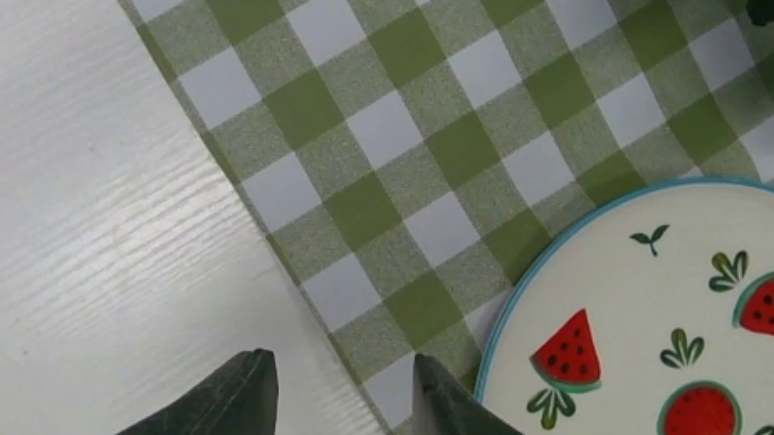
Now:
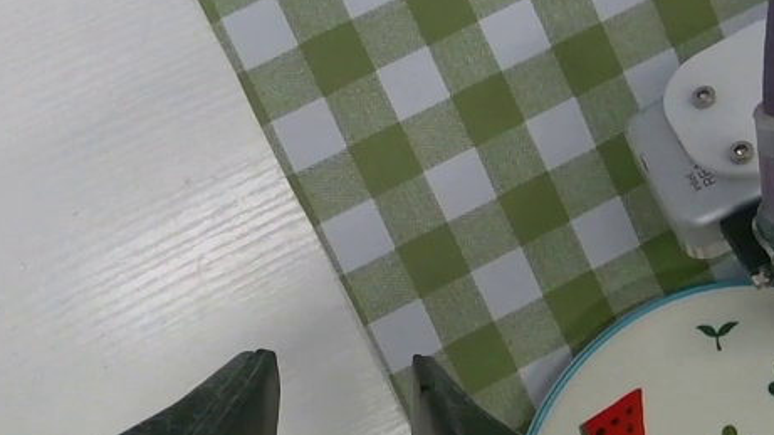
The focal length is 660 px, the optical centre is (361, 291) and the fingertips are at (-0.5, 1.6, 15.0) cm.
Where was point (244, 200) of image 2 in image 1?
[156, 165]
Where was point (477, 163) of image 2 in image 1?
[401, 106]
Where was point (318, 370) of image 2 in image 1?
[253, 337]
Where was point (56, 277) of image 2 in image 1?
out of view
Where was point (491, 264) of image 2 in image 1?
[423, 211]
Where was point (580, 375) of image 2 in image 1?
[521, 305]
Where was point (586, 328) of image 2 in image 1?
[526, 260]
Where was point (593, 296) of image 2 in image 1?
[531, 229]
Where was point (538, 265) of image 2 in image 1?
[472, 208]
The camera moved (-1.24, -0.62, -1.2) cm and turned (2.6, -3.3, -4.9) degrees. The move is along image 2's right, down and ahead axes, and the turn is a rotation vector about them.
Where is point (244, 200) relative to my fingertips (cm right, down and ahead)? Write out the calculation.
In image 1: (156, 165)
Lens distortion: small
Without the rotation = (156, 165) rotated by (-2.6, 3.3, 4.9) degrees = (208, 182)
Parallax in x = 208 − 244 = -36 px
Pixels from centre = 208 − 361 = -153 px
Depth = (focal length × move right − pixels from centre × move ahead) / parallax = (660 × (-1.24) − (-153) × (-1.2)) / (-36) = (-818.4 − 183.6) / (-36) = -1002 / (-36) = 27.8 cm
Right of the camera = (x − centre x) × depth / focal length = (244 − 361) × 27.8 / 660 = -4.9 cm
Down from the camera = (y − centre y) × depth / focal length = (200 − 291) × 27.8 / 660 = -3.8 cm
Offset = (right, down, depth) − fingertips = (-4.9, -3.8, 27.8) − (-0.5, 1.6, 15.0) = (-4.4, -5.4, 12.8) cm
Between the fingers? no
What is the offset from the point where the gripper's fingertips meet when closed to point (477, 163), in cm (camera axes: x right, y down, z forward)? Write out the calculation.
In image 1: (401, 106)
Lens distortion: small
Without the rotation = (401, 106) rotated by (-2.6, 3.3, 4.9) degrees = (453, 143)
Parallax in x = 453 − 477 = -24 px
Pixels from centre = 453 − 361 = 92 px
Depth = (focal length × move right − pixels from centre × move ahead) / parallax = (660 × (-1.24) − 92 × (-1.2)) / (-24) = (-818.4 − (-110.4)) / (-24) = -708 / (-24) = 29.5 cm
Right of the camera = (x − centre x) × depth / focal length = (477 − 361) × 29.5 / 660 = 5.2 cm
Down from the camera = (y − centre y) × depth / focal length = (163 − 291) × 29.5 / 660 = -5.7 cm
Offset = (right, down, depth) − fingertips = (5.2, -5.7, 29.5) − (-0.5, 1.6, 15.0) = (5.7, -7.3, 14.5) cm
Between the fingers? no
